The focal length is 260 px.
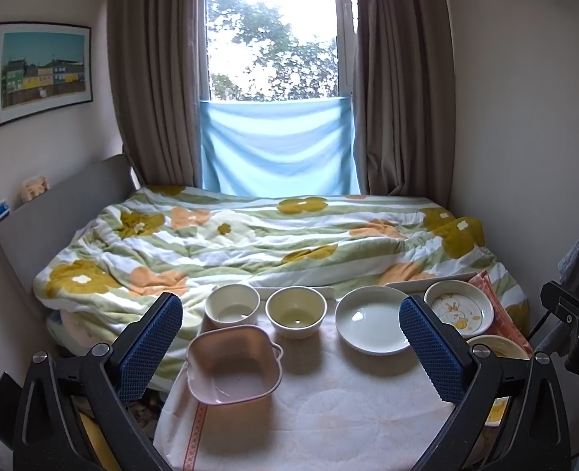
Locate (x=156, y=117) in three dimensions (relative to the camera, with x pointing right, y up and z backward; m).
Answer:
(-0.846, 0.733, -1.346)

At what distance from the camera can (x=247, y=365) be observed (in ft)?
1.393

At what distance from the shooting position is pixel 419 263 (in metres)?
0.916

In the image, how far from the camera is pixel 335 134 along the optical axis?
1589 mm

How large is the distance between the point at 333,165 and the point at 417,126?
0.622 metres

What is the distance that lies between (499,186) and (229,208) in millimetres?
1455

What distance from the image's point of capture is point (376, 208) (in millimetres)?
1305

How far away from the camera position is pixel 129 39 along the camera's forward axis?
1.028 metres

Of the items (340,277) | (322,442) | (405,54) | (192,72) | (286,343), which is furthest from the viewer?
(192,72)

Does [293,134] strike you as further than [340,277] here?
Yes

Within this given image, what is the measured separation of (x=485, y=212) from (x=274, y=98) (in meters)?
1.456

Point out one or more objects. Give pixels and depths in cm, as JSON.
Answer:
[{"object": "white round bowl", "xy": [231, 305], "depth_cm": 53.9}, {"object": "cloth-covered table", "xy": [333, 434], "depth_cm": 30.2}, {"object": "flowered quilt", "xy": [275, 234], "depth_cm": 118.9}, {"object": "pink square bowl", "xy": [233, 363], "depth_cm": 42.7}, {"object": "cream bowl", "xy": [296, 311], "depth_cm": 52.2}, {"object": "small duck plate", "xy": [458, 308], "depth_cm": 49.2}]

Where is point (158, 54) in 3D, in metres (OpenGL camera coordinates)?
(-0.802, 1.087, -1.128)

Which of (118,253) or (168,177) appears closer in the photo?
(118,253)

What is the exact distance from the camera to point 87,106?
1006 millimetres

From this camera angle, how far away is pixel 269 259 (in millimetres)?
1013

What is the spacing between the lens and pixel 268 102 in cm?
148.6

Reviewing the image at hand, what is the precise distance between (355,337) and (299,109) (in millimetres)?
1446
